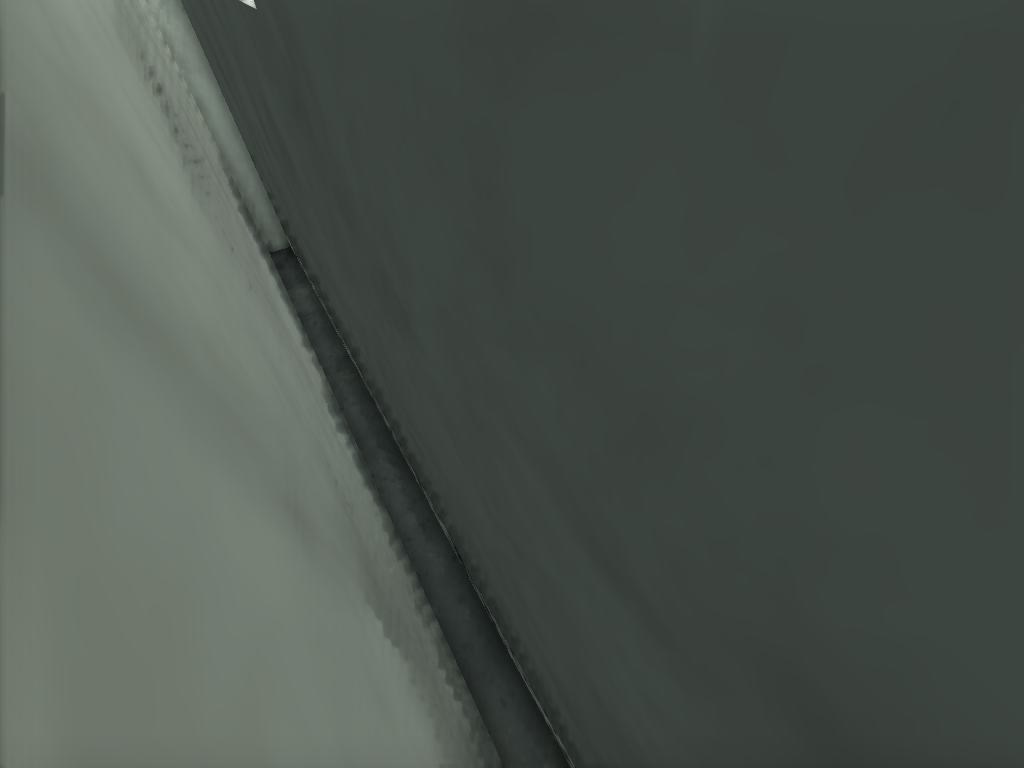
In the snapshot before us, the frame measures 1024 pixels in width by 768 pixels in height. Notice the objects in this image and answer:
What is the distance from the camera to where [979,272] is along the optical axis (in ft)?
0.181

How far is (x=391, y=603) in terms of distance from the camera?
0.268 m

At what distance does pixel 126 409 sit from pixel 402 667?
180 mm

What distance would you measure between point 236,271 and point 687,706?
1.143 ft

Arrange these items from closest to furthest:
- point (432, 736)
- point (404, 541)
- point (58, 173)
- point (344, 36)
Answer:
1. point (58, 173)
2. point (432, 736)
3. point (344, 36)
4. point (404, 541)

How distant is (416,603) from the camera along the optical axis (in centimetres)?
51.6

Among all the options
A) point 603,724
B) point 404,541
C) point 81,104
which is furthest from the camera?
point 404,541

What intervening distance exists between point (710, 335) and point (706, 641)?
0.120 metres

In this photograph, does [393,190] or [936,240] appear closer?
[936,240]

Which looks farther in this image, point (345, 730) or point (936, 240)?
point (345, 730)

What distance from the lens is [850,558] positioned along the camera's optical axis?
0.089m

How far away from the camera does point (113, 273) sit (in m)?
0.081

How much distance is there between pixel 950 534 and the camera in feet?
0.232

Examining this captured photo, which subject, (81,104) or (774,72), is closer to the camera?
(774,72)

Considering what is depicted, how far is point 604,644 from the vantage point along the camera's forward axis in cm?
27.1

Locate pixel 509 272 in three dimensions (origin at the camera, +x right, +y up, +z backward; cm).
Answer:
(-0.1, 4.3, -17.1)

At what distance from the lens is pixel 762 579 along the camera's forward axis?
116 mm

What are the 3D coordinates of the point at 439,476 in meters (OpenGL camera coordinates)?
(-0.110, -0.141, -0.675)

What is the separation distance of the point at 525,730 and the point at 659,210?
1.003 metres

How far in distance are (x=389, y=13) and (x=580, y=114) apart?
0.118 metres

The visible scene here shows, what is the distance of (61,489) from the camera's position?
4.3 cm

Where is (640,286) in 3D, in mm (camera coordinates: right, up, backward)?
(32, 24, -110)

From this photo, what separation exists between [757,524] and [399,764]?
11.0 centimetres
